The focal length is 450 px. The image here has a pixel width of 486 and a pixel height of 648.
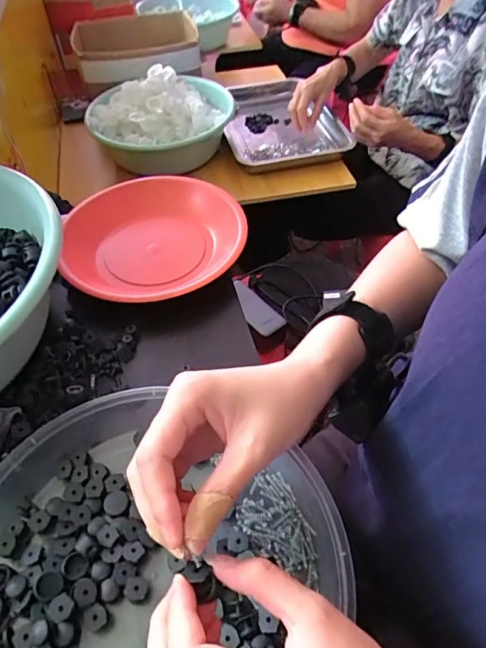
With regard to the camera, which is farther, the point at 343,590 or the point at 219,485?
the point at 343,590

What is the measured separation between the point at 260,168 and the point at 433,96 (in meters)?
0.42

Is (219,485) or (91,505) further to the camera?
(91,505)

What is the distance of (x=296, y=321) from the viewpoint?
2.440 feet

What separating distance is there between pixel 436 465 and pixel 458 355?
0.07m

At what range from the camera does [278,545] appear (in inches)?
11.16

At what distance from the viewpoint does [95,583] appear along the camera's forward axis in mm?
268

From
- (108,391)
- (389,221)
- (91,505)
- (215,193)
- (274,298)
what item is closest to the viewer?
(91,505)

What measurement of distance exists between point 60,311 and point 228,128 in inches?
30.41

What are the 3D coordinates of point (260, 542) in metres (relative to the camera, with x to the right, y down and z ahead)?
(0.011, 0.141, 0.284)

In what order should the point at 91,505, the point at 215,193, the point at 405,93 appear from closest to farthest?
the point at 91,505
the point at 215,193
the point at 405,93

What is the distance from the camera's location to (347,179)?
964mm

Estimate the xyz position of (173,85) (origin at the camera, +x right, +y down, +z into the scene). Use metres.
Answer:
(-0.150, -0.514, 0.979)

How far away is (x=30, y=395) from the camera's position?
0.36 meters

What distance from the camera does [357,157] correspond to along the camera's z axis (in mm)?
1181

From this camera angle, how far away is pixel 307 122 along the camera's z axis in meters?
1.04

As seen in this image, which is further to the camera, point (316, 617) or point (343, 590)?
point (343, 590)

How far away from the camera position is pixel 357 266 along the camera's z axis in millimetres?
1538

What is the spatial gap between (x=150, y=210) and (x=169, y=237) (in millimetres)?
49

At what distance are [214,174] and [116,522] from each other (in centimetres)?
79.6

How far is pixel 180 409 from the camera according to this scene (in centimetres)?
22.4

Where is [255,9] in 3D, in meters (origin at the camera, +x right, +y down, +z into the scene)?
(0.042, -1.101, 1.607)

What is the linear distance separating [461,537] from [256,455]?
0.374ft
